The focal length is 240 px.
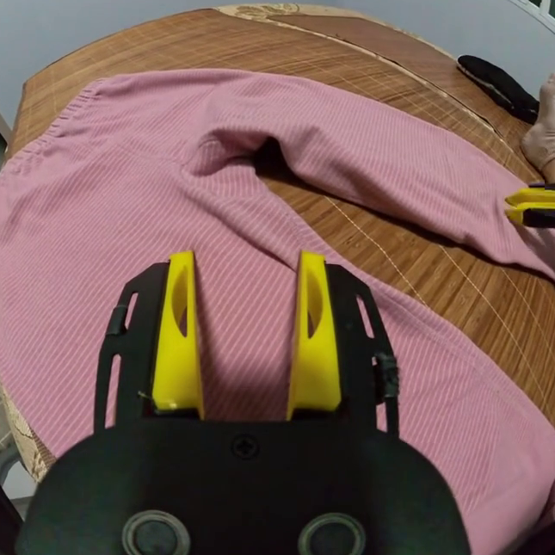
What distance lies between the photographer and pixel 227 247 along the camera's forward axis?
19.0 cm

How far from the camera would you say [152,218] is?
0.628 feet

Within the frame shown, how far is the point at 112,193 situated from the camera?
198 millimetres

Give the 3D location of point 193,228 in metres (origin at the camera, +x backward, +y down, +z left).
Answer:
(-0.191, -0.041, 0.070)

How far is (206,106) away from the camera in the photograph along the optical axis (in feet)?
0.862

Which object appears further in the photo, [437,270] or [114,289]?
[437,270]

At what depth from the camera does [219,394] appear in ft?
0.495

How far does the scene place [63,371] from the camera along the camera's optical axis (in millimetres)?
135

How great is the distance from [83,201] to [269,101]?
265 millimetres

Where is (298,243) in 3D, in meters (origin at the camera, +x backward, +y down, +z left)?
(-0.195, -0.028, -0.017)

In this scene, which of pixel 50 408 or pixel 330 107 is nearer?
pixel 50 408

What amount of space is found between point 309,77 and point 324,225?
33.2 cm

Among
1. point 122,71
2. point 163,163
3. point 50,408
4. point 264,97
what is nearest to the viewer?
point 50,408

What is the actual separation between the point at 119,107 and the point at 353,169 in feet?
1.165

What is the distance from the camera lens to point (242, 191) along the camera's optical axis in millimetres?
204

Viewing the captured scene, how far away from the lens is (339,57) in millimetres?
412

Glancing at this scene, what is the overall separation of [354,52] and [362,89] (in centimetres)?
26.8

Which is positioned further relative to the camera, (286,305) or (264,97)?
(264,97)

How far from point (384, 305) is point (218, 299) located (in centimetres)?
13.1

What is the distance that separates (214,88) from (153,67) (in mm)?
263

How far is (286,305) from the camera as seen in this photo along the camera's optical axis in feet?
0.589

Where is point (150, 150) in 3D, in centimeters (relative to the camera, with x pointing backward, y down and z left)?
(-21.8, -14.0, 13.8)

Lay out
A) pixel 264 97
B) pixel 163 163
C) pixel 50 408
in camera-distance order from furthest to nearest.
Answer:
pixel 264 97 > pixel 163 163 > pixel 50 408
